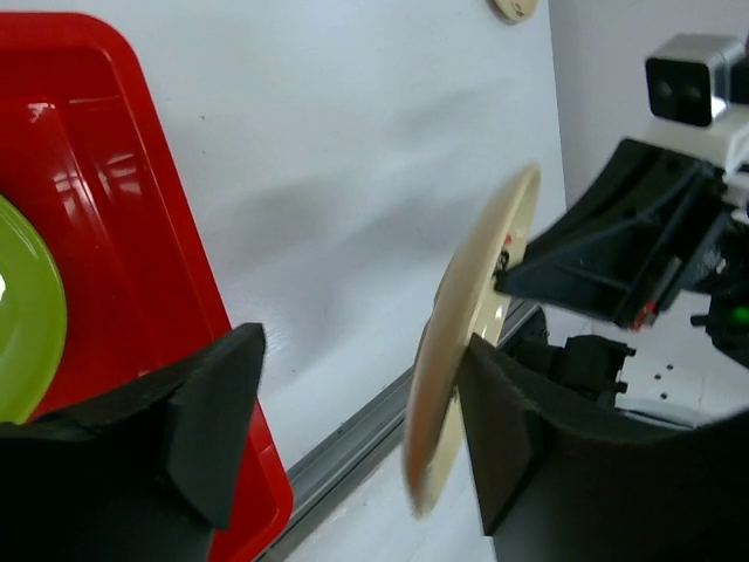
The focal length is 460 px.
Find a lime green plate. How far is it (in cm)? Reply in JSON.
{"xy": [32, 297], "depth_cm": 21.1}
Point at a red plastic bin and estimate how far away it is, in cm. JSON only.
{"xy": [87, 166], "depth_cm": 24.9}
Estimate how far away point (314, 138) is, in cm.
37.5
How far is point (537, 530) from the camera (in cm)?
7.5
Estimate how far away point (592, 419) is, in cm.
7.4
